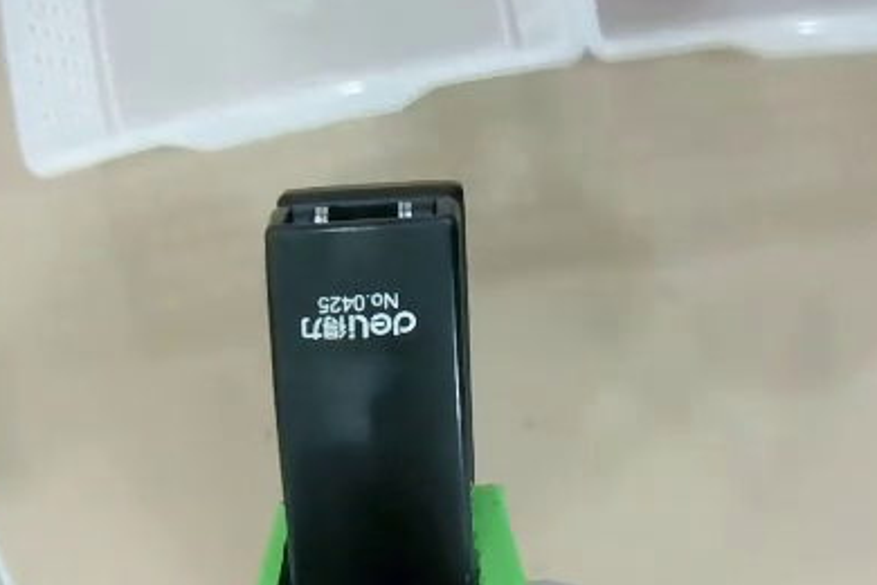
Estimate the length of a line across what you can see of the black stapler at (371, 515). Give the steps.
Actual size: about 2.6 cm
Opposite edges: (285, 521), (472, 510)
Apparent size = sqrt((472 - 285)^2 + (521 - 510)^2) = 187 px
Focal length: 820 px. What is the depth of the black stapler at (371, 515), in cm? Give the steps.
Depth = focal length * actual size / apparent size = 820 * 2.6 / 187 = 11.4 cm
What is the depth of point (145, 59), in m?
0.328
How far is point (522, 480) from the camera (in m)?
0.397
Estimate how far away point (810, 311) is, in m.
0.391
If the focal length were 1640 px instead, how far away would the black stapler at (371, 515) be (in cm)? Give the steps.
Depth = focal length * actual size / apparent size = 1640 * 2.6 / 187 = 22.8 cm
